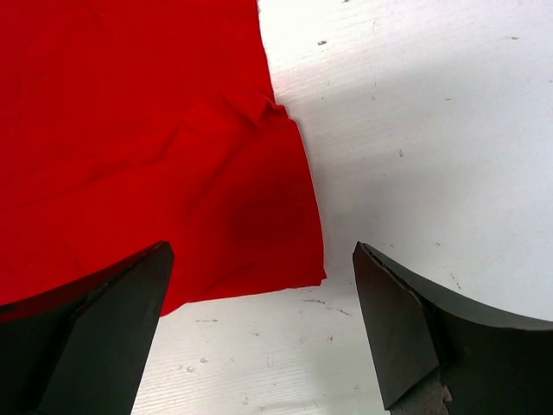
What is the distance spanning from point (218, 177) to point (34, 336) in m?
0.14

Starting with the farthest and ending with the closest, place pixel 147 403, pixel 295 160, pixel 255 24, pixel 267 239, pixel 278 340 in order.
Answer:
pixel 147 403
pixel 278 340
pixel 267 239
pixel 295 160
pixel 255 24

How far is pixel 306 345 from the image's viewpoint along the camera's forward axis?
0.25 meters

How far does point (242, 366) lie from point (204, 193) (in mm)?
147

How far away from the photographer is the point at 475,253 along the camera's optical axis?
0.713ft

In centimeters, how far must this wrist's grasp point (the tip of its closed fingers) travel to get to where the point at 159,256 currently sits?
4.3

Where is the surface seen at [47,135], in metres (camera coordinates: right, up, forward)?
(-0.131, 0.044, 0.191)

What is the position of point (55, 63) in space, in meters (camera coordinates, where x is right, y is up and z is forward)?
(-0.116, 0.078, 0.176)

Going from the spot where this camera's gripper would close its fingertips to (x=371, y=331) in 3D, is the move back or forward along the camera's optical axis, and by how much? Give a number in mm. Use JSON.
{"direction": "back", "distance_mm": 26}

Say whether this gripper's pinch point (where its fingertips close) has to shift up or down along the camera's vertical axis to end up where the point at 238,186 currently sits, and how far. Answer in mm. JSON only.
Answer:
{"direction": "up", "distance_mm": 32}

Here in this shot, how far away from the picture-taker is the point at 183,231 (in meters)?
0.21

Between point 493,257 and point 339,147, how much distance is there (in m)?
0.13

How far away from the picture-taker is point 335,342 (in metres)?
0.25

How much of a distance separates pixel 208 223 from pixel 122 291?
0.11m

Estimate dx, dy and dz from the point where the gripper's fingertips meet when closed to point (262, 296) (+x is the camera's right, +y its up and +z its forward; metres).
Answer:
(-0.004, -0.042, 0.087)

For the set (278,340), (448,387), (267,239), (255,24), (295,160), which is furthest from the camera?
(278,340)

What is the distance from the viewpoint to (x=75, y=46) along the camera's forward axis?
0.17 m

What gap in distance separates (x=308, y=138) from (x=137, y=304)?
124mm

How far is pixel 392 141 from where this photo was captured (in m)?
0.19

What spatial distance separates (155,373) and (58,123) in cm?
20.0

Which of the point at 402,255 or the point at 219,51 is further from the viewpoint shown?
the point at 402,255

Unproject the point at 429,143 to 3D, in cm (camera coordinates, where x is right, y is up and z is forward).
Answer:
(8.6, 3.9, 18.9)

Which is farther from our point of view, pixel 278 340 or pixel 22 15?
pixel 278 340

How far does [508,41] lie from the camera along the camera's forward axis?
16.7cm

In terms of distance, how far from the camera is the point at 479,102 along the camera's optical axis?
0.588 feet

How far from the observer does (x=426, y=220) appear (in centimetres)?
20.9

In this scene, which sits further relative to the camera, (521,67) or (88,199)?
(88,199)
